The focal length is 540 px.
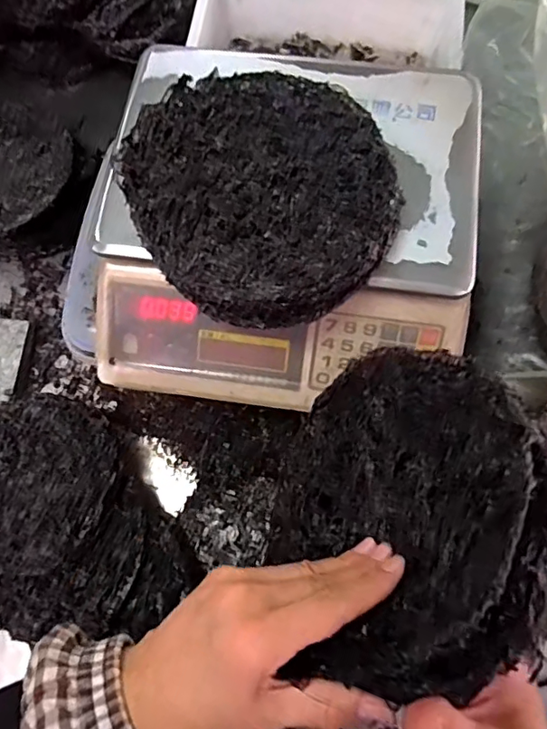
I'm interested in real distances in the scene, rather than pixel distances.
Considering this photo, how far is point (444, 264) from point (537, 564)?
261 millimetres

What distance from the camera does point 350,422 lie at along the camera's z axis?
0.362 metres

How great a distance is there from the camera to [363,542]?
32.1cm

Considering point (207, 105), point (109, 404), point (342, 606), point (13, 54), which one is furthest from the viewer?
point (13, 54)

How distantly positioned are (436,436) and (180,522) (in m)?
0.386

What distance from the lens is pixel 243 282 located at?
395mm

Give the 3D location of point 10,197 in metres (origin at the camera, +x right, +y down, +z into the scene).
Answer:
(-0.342, -0.217, 0.697)

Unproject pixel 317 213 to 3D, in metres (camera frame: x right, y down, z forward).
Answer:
(0.033, -0.113, 0.410)

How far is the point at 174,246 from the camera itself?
1.333 feet

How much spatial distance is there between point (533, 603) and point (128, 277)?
385mm

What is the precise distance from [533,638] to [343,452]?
0.152m

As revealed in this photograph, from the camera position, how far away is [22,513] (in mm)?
607

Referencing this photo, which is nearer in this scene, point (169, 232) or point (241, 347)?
point (169, 232)

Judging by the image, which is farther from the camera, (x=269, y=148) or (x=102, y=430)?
(x=102, y=430)

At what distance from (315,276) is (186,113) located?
0.589 ft

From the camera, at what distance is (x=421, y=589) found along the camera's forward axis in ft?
0.854

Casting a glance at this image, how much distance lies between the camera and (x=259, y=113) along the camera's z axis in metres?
0.444

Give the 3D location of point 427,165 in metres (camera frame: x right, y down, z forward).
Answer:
(0.134, -0.173, 0.479)

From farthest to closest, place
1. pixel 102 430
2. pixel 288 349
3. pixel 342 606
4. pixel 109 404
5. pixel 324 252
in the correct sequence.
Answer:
1. pixel 109 404
2. pixel 102 430
3. pixel 288 349
4. pixel 324 252
5. pixel 342 606

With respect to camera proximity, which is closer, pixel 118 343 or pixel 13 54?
pixel 118 343

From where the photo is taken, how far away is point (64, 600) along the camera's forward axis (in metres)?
0.583

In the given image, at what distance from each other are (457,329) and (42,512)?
48.2cm

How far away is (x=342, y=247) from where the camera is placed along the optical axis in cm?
40.2
